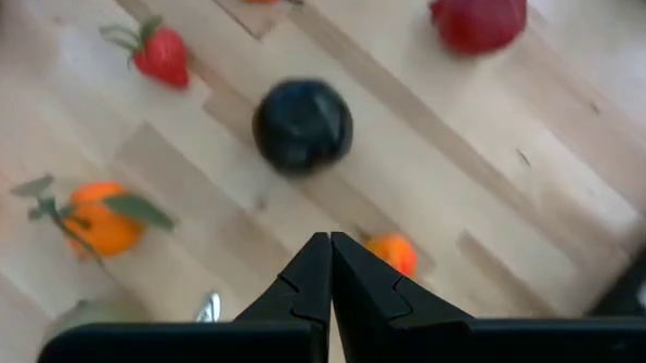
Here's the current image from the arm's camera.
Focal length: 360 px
Compute the left/right, up/down and forward/back components of the move to the small orange berry, in the hand frame. Give it in metres. Roughly is fine.

right by 0.05; down by 0.05; forward by 0.09

how far is the hand from the dark round fruit at the finger tips
Give it in metres. Roughly is fine. Digits only.

0.09

